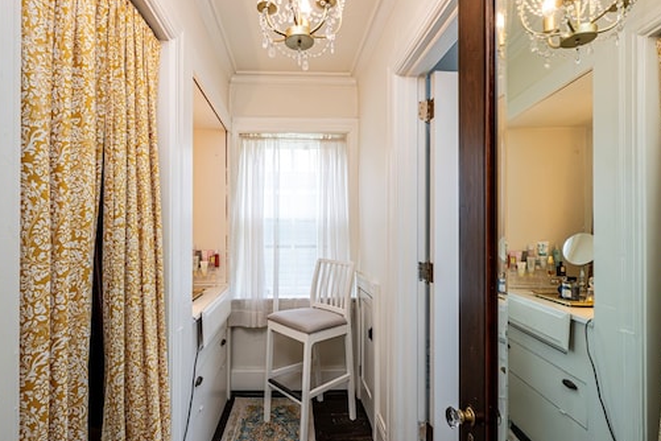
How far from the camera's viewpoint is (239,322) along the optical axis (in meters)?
2.65

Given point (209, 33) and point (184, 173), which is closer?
point (184, 173)

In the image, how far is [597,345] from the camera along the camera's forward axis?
0.65 m

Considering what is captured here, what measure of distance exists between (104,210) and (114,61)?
461 mm

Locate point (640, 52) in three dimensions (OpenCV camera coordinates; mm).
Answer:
(492, -267, 597)

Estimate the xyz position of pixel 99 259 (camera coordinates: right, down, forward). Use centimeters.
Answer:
(-78, 13, 104)

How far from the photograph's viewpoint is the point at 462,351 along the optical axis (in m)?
0.85

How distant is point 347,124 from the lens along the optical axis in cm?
279

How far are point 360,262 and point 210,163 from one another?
1.48 metres

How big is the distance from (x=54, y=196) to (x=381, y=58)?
1868mm

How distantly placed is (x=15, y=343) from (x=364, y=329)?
2235 millimetres

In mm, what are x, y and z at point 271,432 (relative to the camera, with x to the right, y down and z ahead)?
(-403, 1414, 2119)

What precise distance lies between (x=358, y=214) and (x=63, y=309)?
91.9 inches

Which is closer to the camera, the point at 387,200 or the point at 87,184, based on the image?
the point at 87,184

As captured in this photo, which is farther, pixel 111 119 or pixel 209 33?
pixel 209 33

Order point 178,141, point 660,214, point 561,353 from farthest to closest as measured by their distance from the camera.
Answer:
point 178,141 → point 561,353 → point 660,214

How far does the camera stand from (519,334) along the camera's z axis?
708 millimetres

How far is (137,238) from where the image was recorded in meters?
1.04

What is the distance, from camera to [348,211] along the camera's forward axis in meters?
2.85

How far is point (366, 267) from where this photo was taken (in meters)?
2.50

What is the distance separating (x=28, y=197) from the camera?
61 cm

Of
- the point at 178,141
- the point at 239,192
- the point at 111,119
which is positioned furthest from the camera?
the point at 239,192

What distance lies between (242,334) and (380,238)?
1487mm
